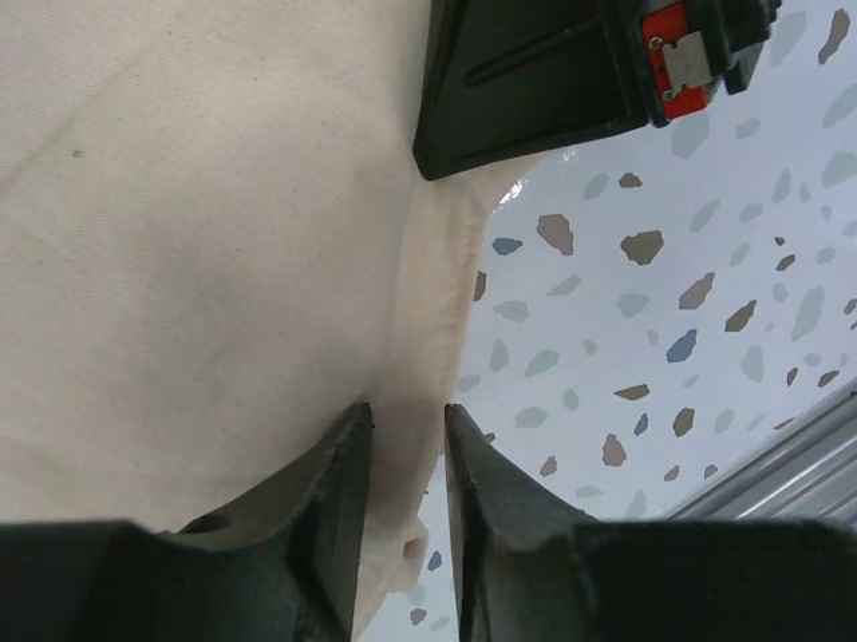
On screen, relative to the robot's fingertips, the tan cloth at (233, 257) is higher.
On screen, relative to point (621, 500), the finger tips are higher.
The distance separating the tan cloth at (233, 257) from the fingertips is 62 millimetres.
